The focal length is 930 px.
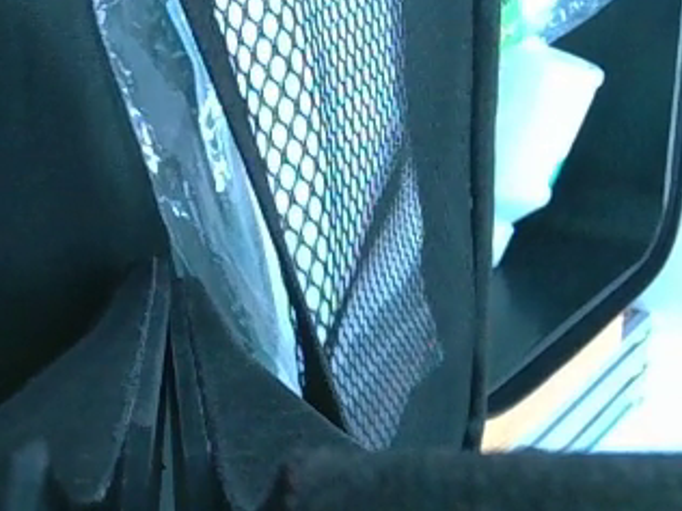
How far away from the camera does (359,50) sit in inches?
7.24

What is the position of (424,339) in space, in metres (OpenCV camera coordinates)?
(0.018, 0.019, 0.224)

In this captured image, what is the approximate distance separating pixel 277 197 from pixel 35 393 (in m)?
0.080

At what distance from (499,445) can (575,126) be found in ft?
0.791

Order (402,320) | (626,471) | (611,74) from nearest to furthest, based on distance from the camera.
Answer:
(626,471) → (402,320) → (611,74)

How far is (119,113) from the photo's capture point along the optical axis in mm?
137

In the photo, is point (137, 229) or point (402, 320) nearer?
point (137, 229)

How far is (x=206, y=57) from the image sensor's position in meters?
0.145

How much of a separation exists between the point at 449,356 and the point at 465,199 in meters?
0.040

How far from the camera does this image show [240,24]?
150 millimetres

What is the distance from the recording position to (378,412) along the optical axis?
202mm

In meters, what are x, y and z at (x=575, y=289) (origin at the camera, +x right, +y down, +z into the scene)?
(0.099, 0.014, 0.433)

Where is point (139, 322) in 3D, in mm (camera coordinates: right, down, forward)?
(-24, 8, 111)

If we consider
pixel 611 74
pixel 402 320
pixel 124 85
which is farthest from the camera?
pixel 611 74

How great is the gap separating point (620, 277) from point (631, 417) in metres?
0.389

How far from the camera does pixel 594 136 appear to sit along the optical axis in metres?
0.469

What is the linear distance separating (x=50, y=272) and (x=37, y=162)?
0.017 m

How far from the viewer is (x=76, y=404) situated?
8.6 cm

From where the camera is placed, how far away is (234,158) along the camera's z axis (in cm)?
15.4

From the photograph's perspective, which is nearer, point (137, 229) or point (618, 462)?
point (618, 462)

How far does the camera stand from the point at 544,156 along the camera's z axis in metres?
0.411
